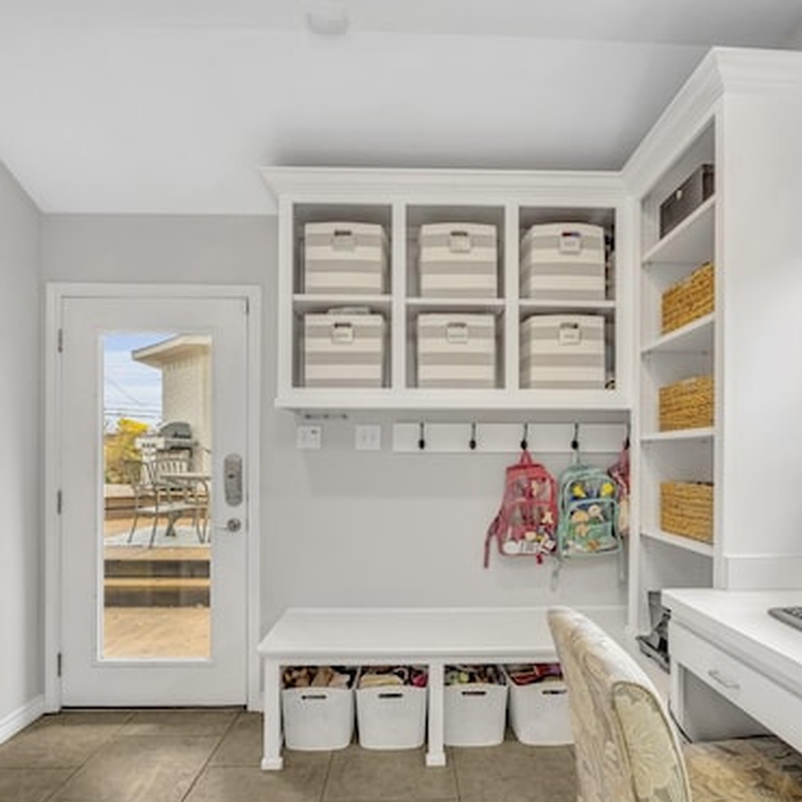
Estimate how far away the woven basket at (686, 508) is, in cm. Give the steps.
Edges: (686, 480), (686, 539)
True size ≈ 20.1 cm
Size in pixels = 539 - 480 = 59 px
Focal length ≈ 660 px
Depth = focal length * true size / size in pixels = 660 * 20.1 / 59 = 224.8 cm
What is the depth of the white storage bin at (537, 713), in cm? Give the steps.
Edges: (540, 682), (540, 746)
True size ≈ 26.3 cm
Size in pixels = 746 - 682 = 64 px
Depth = focal length * true size / size in pixels = 660 * 26.3 / 64 = 271.2 cm
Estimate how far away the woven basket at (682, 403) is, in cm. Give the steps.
Edges: (657, 404), (715, 404)
True size ≈ 19.9 cm
Size in pixels = 715 - 657 = 58 px
Depth = focal length * true size / size in pixels = 660 * 19.9 / 58 = 226.4 cm
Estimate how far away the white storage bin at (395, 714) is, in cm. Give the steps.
Edges: (356, 716), (426, 716)
True size ≈ 28.2 cm
Size in pixels = 426 - 356 = 70 px
Depth = focal length * true size / size in pixels = 660 * 28.2 / 70 = 265.9 cm
